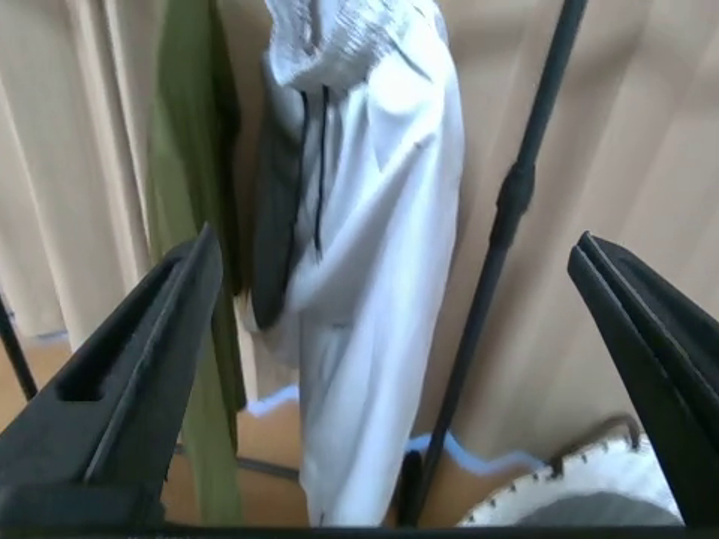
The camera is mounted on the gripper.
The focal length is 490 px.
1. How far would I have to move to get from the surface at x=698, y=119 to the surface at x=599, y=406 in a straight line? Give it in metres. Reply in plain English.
Around 0.625 meters, point to point.
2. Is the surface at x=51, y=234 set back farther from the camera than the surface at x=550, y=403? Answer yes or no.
no
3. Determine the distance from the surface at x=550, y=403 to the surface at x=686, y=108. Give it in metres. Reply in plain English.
It's about 0.648 meters.
